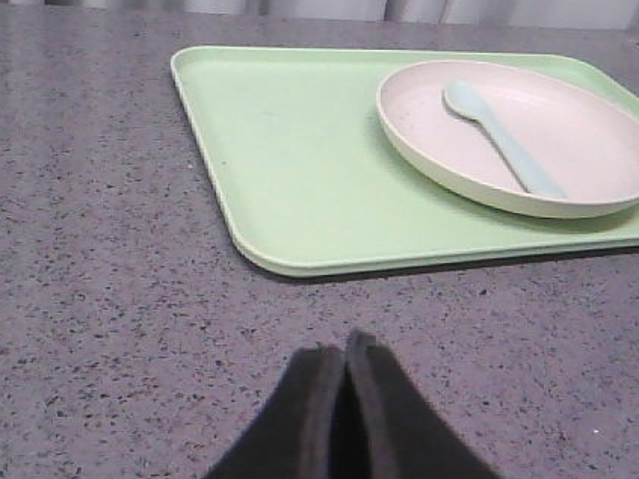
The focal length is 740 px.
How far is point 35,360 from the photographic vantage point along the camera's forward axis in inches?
12.29

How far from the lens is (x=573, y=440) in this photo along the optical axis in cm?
31.7

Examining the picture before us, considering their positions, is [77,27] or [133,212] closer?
[133,212]

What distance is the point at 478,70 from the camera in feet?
1.888

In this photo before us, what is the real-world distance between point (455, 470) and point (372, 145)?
42.9 centimetres

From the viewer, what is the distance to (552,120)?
558 millimetres

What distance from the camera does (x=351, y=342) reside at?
0.314 m

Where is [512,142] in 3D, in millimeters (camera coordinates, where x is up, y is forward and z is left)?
(67, 508, -134)

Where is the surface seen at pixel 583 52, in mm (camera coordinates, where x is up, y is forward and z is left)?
(184, 718, -259)

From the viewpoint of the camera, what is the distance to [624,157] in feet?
1.686

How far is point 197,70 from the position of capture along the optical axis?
553 millimetres

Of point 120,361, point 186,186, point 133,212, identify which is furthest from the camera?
point 186,186

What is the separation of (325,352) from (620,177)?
0.437 m

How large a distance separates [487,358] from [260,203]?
0.512ft

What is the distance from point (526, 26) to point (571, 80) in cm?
16.4

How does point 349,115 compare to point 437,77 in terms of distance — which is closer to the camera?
point 349,115

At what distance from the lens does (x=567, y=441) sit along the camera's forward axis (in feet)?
1.038

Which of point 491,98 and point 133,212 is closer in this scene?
point 133,212

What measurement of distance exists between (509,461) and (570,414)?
4.4 centimetres

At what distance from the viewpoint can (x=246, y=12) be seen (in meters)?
0.691

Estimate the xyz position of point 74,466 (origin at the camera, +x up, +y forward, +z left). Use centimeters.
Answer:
(-8.2, 27.5, 8.9)

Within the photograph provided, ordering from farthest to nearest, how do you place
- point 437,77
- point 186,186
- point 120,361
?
point 437,77, point 186,186, point 120,361

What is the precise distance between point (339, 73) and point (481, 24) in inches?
9.60
